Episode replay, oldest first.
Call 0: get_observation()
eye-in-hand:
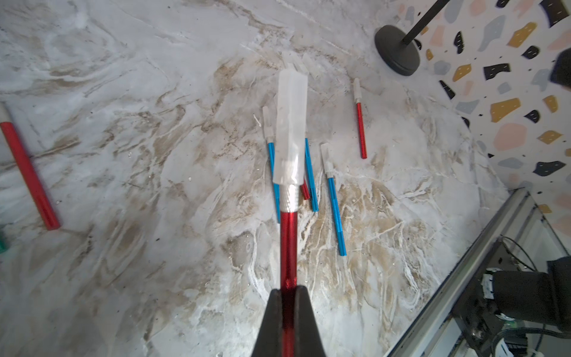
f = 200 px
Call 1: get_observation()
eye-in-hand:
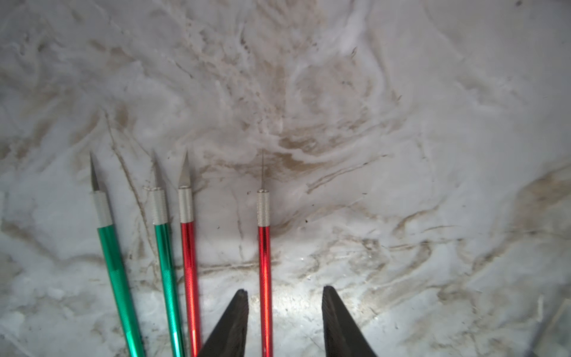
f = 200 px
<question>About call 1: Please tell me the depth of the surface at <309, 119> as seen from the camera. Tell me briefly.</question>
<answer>That's 12.4 cm.</answer>
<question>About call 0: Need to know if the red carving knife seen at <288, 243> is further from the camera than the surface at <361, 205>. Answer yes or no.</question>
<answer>no</answer>
